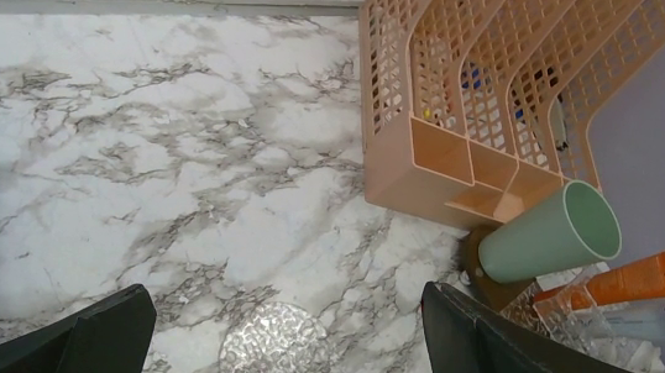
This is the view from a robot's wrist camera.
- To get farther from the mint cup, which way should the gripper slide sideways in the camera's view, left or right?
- left
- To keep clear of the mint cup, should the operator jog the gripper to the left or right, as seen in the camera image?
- left
